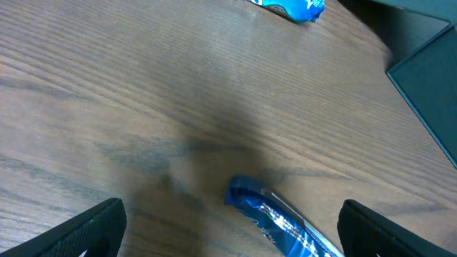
> Camera frame question: should the TCP go up or down to point at the blue-edged packet near (298, 241)?
Down.
> Operator check: the blue-edged packet near (298, 241) left or right of TCP?
Right.
> Given the gripper's current pointing direction, how far ahead of the fingertips is the blue-edged packet near (298, 241)? A rough figure will do. Say it as you would aloud.
Two inches.
